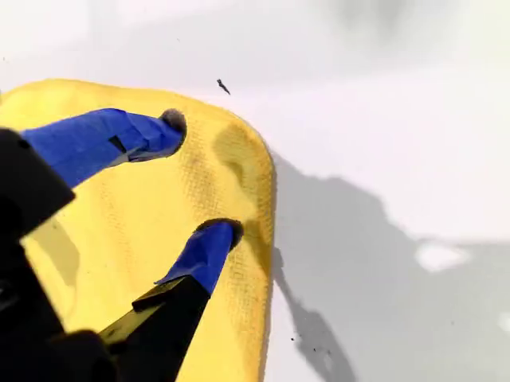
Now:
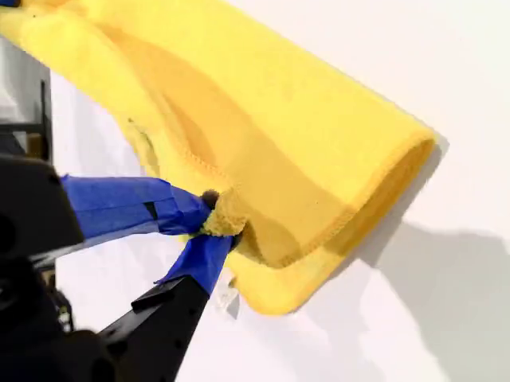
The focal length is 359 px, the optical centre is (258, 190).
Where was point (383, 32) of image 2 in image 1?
hidden
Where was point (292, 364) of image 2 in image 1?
out of view
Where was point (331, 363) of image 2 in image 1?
out of view
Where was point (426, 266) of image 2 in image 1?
out of view
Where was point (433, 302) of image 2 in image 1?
out of view
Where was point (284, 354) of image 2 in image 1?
out of view
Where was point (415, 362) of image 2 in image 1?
out of view
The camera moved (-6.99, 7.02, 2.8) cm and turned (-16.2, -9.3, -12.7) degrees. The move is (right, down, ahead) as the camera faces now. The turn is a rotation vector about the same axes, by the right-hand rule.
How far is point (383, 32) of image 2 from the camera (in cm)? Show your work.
Same point in image 1: hidden, so can't triangulate
Depth ≈ 17.0 cm
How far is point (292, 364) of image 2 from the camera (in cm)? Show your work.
Same point in image 1: out of view, so can't triangulate
Depth ≈ 23.9 cm
